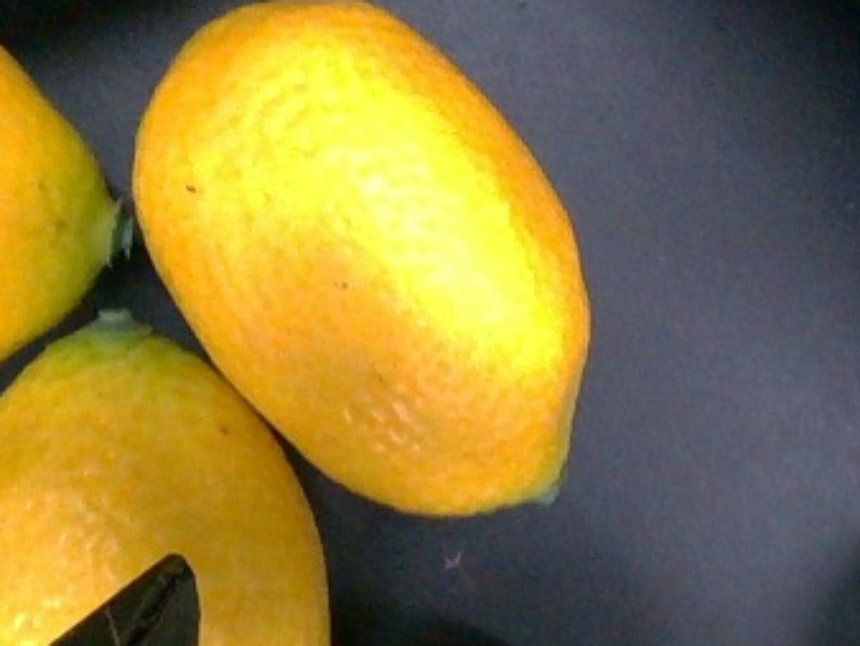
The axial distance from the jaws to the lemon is 0.038m.
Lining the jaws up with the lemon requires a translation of 0.028m to the left and 0.021m up.
